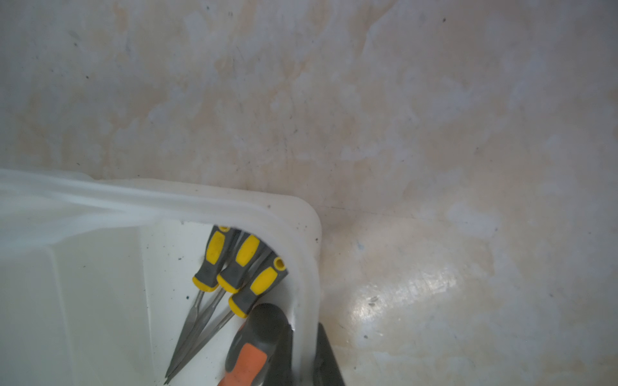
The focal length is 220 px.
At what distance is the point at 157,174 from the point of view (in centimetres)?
15.5

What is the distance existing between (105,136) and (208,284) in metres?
0.129

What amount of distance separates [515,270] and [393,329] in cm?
7.3

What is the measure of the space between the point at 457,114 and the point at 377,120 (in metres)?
0.038

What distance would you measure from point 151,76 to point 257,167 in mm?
91

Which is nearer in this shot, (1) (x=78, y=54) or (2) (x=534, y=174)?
(2) (x=534, y=174)

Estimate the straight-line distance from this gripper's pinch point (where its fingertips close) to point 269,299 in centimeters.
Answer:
6.1

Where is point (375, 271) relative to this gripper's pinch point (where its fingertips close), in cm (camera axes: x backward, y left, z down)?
(-3.7, -4.3, -1.0)

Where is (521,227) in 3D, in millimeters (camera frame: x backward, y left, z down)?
(-111, -112, 13)

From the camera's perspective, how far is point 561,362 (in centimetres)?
11.9

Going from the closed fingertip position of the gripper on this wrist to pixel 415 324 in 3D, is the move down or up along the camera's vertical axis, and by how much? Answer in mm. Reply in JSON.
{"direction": "down", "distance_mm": 21}

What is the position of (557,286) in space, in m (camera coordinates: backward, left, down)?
(-0.112, -0.132, 0.043)

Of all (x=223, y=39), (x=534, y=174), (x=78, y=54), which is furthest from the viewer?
(x=78, y=54)

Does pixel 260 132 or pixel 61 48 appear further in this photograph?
pixel 61 48

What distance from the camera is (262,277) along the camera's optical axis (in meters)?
0.131

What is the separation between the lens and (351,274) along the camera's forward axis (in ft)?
0.448

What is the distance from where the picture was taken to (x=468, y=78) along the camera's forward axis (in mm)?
104

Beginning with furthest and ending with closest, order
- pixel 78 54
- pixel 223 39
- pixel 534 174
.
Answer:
pixel 78 54
pixel 223 39
pixel 534 174

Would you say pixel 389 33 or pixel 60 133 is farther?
pixel 60 133

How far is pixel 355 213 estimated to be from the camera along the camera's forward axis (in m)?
0.129

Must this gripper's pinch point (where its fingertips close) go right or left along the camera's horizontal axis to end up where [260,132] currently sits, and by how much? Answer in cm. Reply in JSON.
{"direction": "left", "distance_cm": 2.8}

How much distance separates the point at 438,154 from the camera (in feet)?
0.369

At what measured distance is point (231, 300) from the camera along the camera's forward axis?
0.447 feet

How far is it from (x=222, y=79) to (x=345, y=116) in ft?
0.256

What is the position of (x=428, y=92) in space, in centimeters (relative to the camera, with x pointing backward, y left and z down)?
(-10.8, -6.2, -5.0)

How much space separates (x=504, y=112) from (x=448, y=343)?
124 millimetres

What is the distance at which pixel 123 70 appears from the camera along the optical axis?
146 mm
